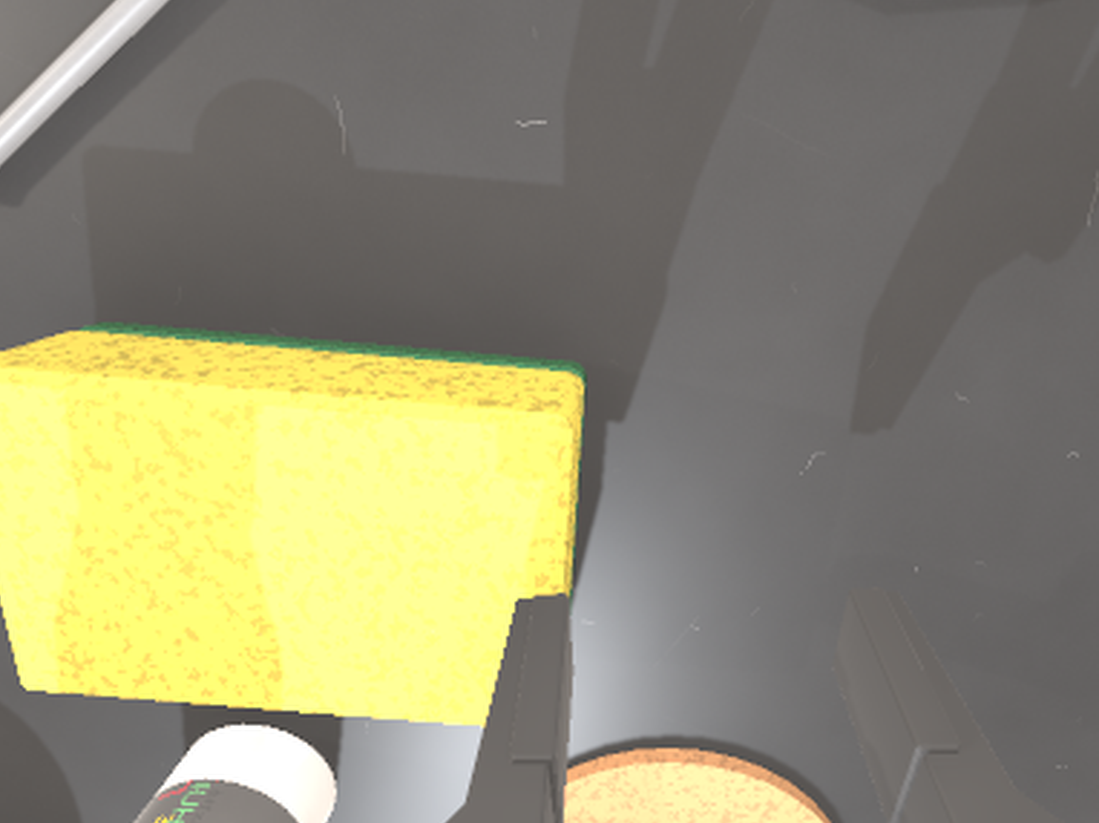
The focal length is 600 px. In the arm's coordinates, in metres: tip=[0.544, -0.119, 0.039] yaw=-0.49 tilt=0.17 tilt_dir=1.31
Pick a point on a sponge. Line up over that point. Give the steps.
Sponge: pixel (268, 513)
Going straight down, the gripper lands at: (691, 527)
Error right in the image ≈ -0.079 m
Error up in the image ≈ 0.023 m
Image right, in the arm's axes = (cos(yaw), sin(yaw)) = (cos(-0.49), sin(-0.49)) = (0.882, -0.471)
Image up, in the arm's axes = (-sin(yaw), cos(yaw)) = (0.471, 0.882)
Move = error right × image right + error up × image up = -0.079 × (0.882, -0.471) + 0.023 × (0.471, 0.882) = (-0.059, 0.057) m
Goal = tip + move = (0.544, -0.119) + (-0.059, 0.057) = (0.485, -0.062) m
Length of the move = √((-0.059)² + 0.057²) = 0.082 m
Lined up before the move (within 0.02 m)? 0.082 ≥ 0.02, so no
